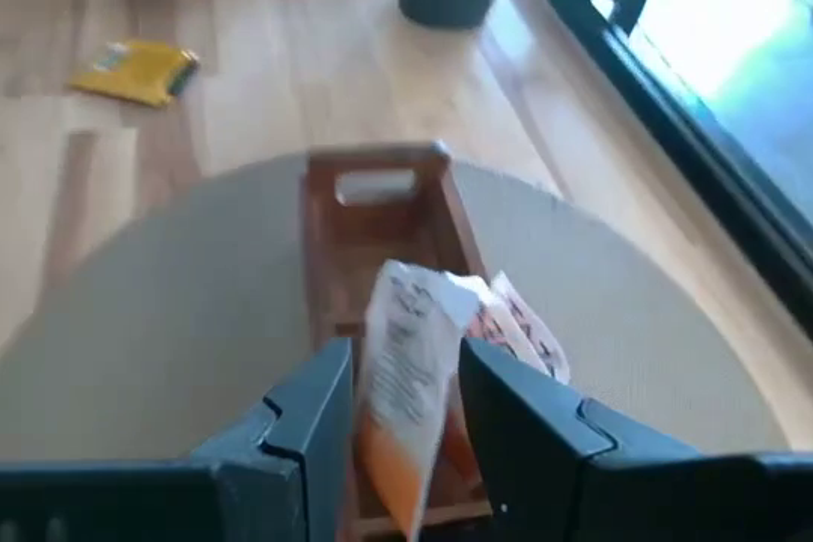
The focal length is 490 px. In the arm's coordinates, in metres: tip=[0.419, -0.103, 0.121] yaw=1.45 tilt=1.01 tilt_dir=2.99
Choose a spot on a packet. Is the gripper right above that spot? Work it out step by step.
Packet: at (423, 307)
Where the gripper would land: (390, 443)
Offset right in the picture ~ 0.010 m
Offset up in the picture ~ 0.035 m
Picture right, in the arm's axes = (cos(yaw), sin(yaw)) = (cos(1.45), sin(1.45)) = (0.121, 0.993)
Picture up, in the arm's axes = (-sin(yaw), cos(yaw)) = (-0.993, 0.121)
Move = offset right * picture right + offset up * picture up = 0.010 * (0.121, 0.993) + 0.035 * (-0.993, 0.121) = (-0.034, 0.014) m
New position = tip + move = (0.419, -0.103) + (-0.034, 0.014) = (0.385, -0.089) m
Distance to move = sqrt((-0.034)**2 + 0.014**2) = 0.037 m
Lined up (within 0.02 m)? 0.037 >= 0.02, so no
